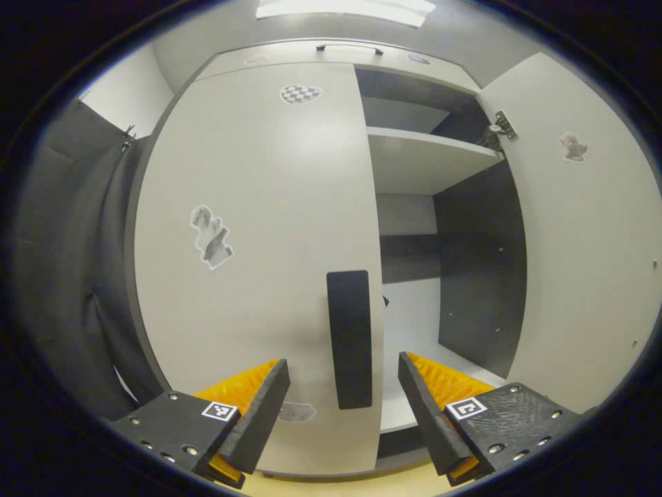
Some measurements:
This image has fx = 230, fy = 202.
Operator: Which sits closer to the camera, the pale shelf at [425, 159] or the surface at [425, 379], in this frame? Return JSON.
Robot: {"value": "surface at [425, 379]"}
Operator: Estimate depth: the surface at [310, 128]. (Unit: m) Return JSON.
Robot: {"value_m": 0.199}
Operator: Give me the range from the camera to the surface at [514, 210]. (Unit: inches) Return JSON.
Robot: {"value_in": 9.8}
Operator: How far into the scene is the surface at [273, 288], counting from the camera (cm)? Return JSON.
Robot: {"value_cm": 18.4}
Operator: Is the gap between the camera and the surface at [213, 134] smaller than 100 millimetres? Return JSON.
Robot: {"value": false}
